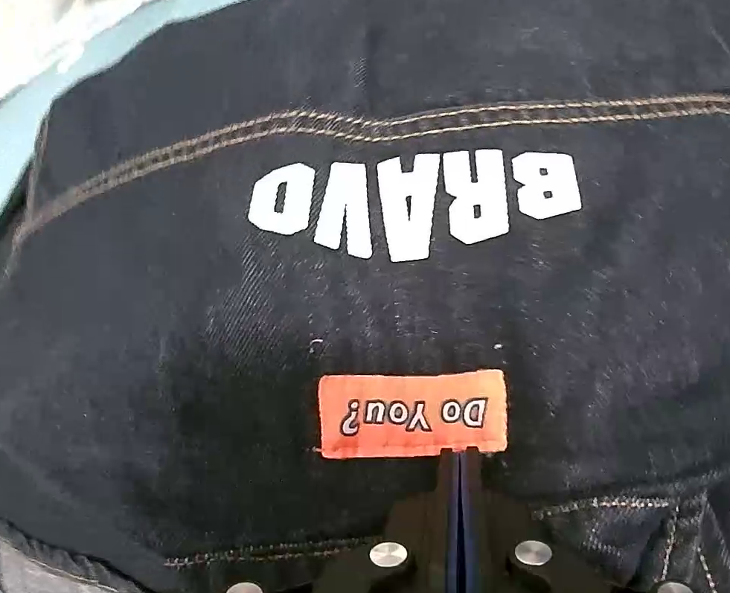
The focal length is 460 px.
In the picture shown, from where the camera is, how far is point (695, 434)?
11.0 centimetres

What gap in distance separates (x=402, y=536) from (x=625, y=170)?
0.14m

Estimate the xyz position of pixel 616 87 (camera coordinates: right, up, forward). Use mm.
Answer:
(97, 91, 155)

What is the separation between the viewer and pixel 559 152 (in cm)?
15.1

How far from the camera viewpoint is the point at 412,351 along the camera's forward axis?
140mm

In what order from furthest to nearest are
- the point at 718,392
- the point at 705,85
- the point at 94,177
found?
1. the point at 94,177
2. the point at 705,85
3. the point at 718,392

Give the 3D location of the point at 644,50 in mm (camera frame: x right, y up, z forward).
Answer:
(117, 118, 158)

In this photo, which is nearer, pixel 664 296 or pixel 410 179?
pixel 664 296

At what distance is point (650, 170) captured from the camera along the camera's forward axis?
14.1 centimetres

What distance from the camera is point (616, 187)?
0.14 meters

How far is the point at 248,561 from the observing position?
128mm

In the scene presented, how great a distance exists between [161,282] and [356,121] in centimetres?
9.9

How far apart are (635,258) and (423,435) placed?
9.0 centimetres

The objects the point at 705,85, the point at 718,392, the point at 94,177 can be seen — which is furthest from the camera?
the point at 94,177

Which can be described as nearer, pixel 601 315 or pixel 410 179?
pixel 601 315

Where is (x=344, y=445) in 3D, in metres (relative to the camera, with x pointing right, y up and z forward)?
(-0.007, -0.044, 0.134)

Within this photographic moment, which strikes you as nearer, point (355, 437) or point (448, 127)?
point (355, 437)

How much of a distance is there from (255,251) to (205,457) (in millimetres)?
75

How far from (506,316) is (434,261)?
0.097 feet

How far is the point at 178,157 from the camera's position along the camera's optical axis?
191 mm

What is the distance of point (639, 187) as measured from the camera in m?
0.14

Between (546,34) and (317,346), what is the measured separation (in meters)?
0.16

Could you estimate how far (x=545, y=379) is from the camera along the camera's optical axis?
12.9 centimetres
